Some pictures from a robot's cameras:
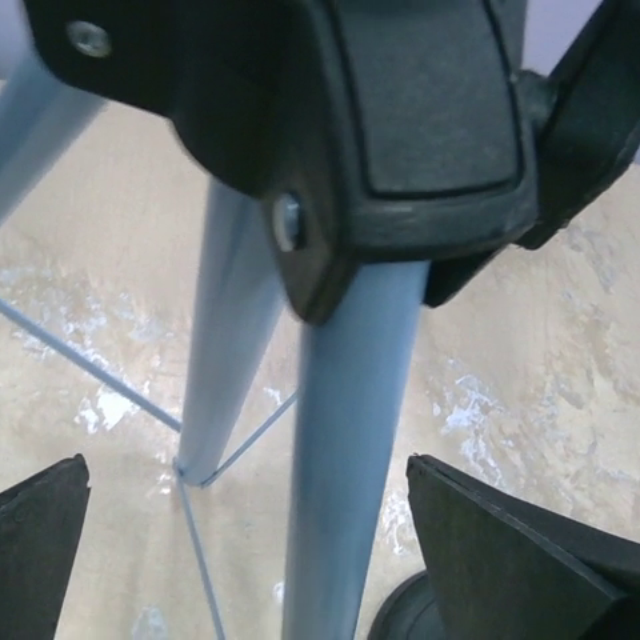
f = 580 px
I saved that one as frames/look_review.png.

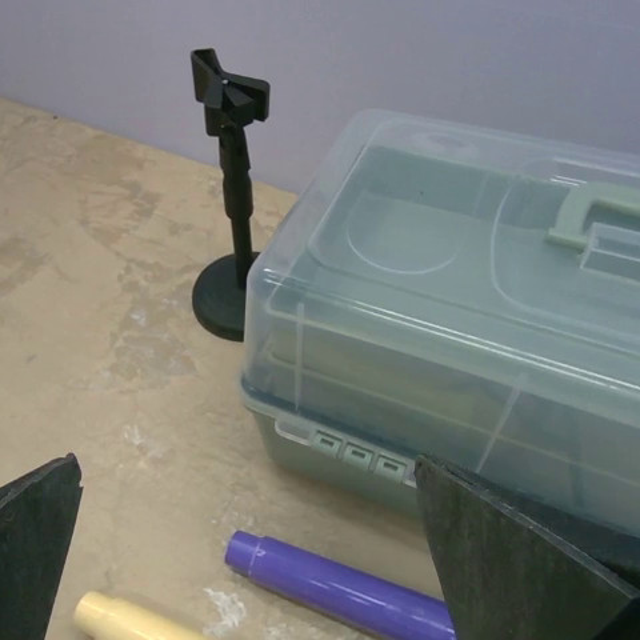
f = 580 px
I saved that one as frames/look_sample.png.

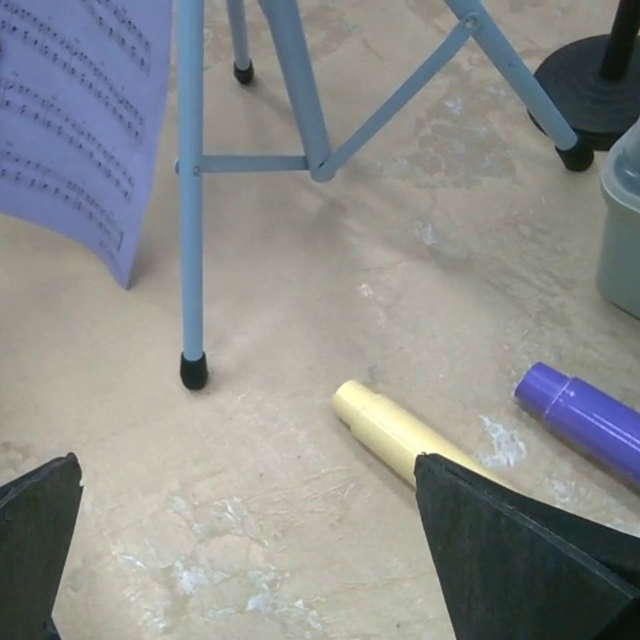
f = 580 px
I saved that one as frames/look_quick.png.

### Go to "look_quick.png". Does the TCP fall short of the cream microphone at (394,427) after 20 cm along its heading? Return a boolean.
false

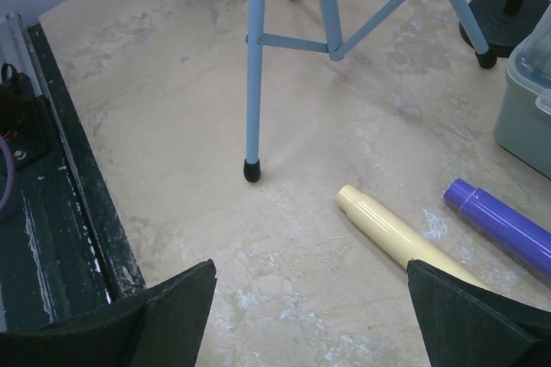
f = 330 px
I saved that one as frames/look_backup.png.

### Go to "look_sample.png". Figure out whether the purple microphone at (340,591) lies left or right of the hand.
Easy: right.

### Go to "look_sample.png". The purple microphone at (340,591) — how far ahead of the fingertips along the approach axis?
The purple microphone at (340,591): 7.6 cm.

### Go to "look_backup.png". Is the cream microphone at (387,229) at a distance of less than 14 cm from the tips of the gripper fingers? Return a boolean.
false

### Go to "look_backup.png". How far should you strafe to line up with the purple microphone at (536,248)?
Roughly 18.9 cm to the right.

